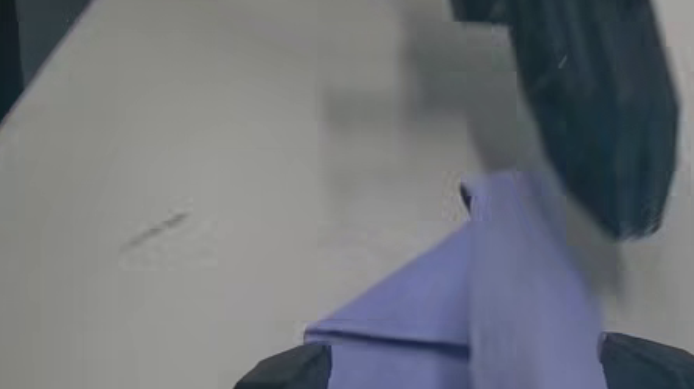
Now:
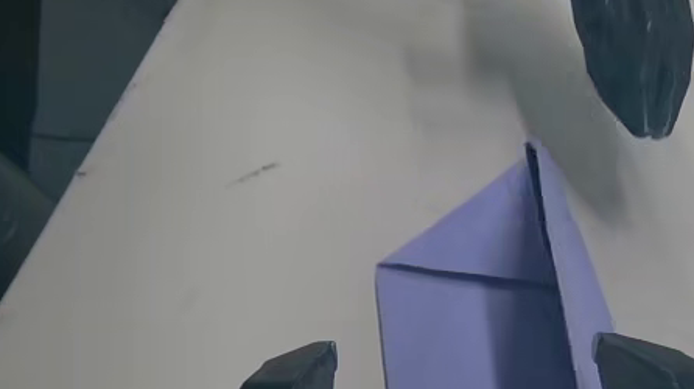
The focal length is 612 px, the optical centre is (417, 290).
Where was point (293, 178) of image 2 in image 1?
[190, 239]
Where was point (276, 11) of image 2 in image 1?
[188, 29]
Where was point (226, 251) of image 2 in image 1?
[90, 348]
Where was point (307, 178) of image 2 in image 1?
[209, 237]
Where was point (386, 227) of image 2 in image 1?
[308, 294]
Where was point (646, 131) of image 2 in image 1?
moved
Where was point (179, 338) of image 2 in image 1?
out of view
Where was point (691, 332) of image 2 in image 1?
out of view
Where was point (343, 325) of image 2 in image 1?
out of view
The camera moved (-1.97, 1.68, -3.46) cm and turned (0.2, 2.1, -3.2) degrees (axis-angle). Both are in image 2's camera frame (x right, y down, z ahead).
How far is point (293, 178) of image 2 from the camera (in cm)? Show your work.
Same point in image 1: (190, 239)
Lens distortion: small
Corrected for the turn = (190, 239) rotated by (-0.2, -2.1, 3.2) degrees = (167, 227)
Disparity in x = 167 - 293 = -126 px
Pixels from centre = 167 - 417 = -250 px
Depth = (focal length * move right - pixels from centre * move ahead) / disparity = (612 * (-1.97) - (-250) * (-3.46)) / (-126) = (-1205.64 - 865) / (-126) = -2070.64 / (-126) = 16.4 cm
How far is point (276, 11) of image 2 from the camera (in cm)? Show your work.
Same point in image 1: (188, 29)
Lens distortion: small
Corrected for the turn = (188, 29) rotated by (-0.2, -2.1, 3.2) degrees = (178, 15)
Disparity in x = 178 - 276 = -98 px
Pixels from centre = 178 - 417 = -239 px
Depth = (focal length * move right - pixels from centre * move ahead) / disparity = (612 * (-1.97) - (-239) * (-3.46)) / (-98) = (-1205.64 - 826.94) / (-98) = -2032.58 / (-98) = 20.7 cm
